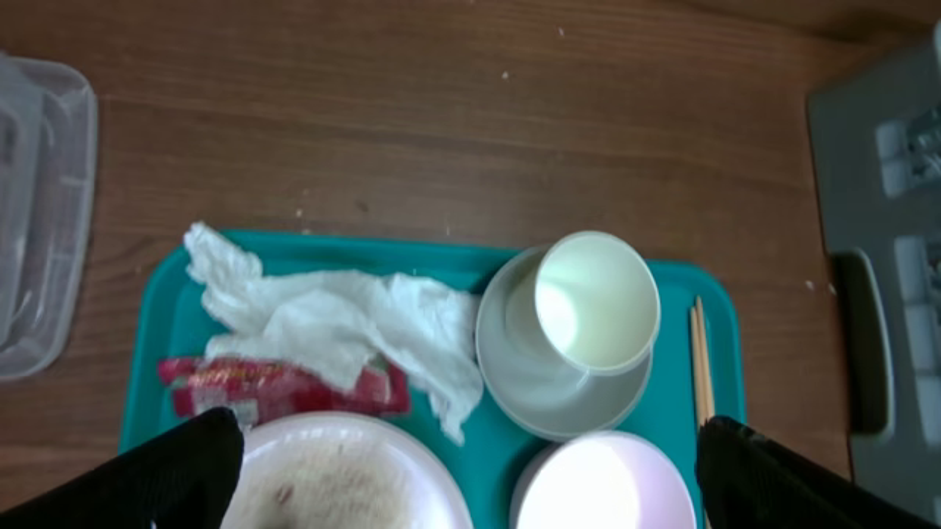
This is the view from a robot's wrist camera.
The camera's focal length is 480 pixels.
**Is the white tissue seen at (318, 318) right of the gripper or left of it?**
Left

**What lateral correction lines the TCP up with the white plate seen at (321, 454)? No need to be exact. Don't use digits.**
Left: nine centimetres

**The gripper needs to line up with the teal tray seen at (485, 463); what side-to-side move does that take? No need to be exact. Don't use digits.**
Right: one centimetre

